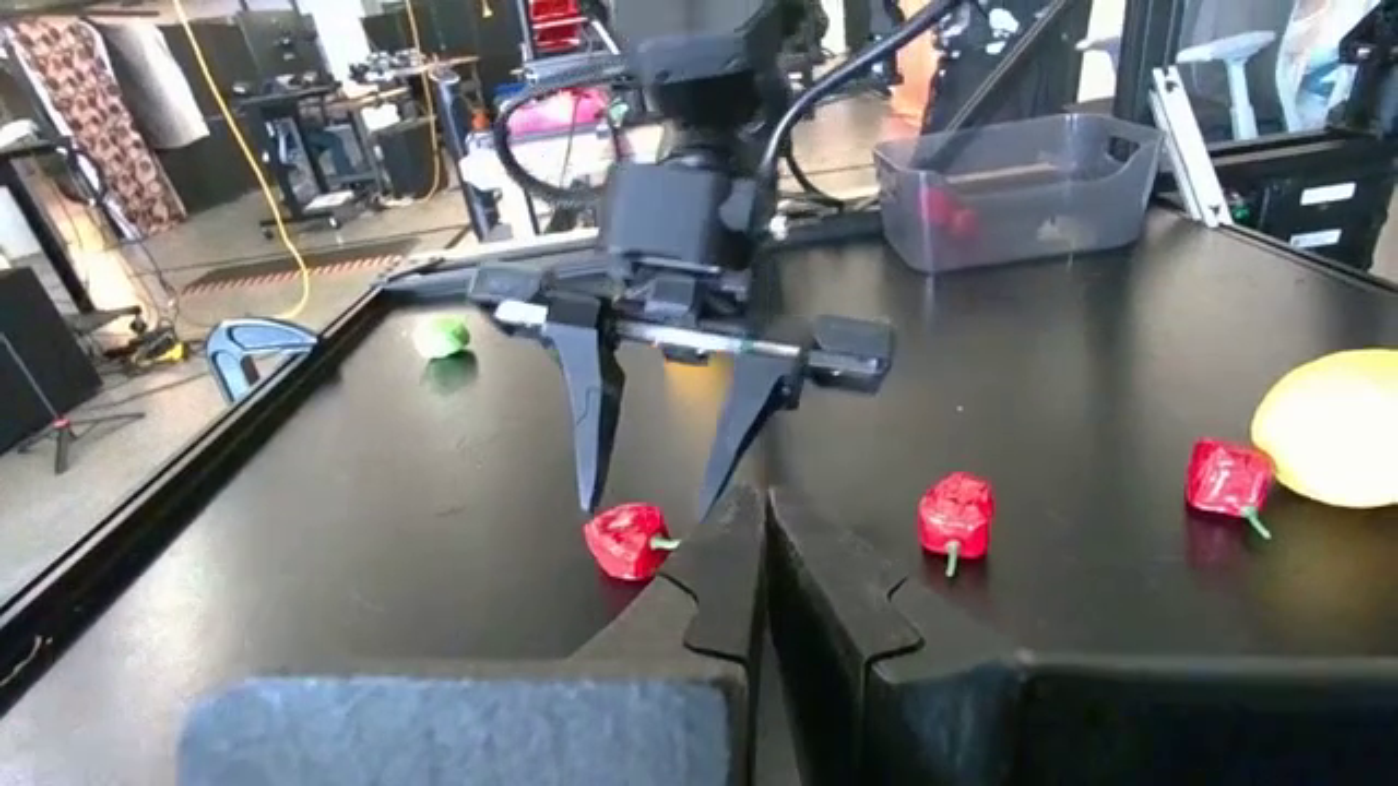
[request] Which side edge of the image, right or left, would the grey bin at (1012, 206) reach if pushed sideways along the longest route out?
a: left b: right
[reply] a
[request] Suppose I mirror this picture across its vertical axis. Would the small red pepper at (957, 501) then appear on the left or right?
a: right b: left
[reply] b
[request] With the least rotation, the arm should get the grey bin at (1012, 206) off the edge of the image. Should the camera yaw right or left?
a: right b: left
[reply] b
